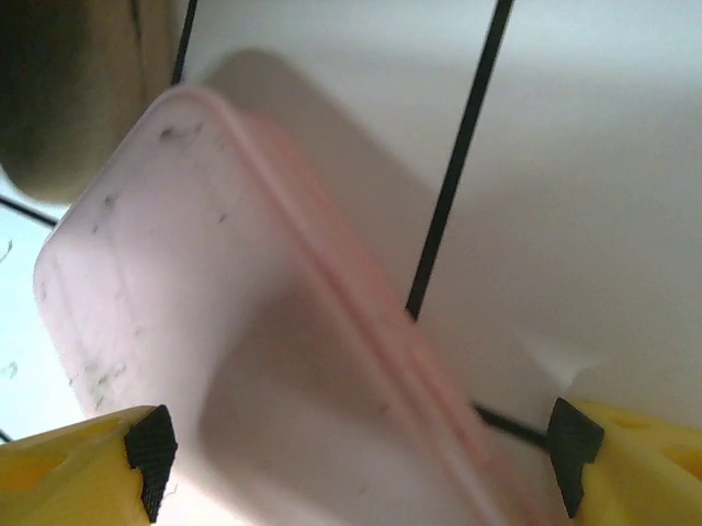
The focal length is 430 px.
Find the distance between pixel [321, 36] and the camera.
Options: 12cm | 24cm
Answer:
12cm
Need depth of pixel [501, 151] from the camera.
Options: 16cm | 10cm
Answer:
10cm
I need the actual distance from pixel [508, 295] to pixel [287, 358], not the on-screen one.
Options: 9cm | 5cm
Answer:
5cm
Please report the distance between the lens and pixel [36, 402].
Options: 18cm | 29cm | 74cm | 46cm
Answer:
18cm
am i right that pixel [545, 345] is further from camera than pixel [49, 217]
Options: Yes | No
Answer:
No
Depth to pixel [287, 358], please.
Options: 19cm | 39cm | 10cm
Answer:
10cm
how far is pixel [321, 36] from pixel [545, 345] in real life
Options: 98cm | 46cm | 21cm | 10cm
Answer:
10cm
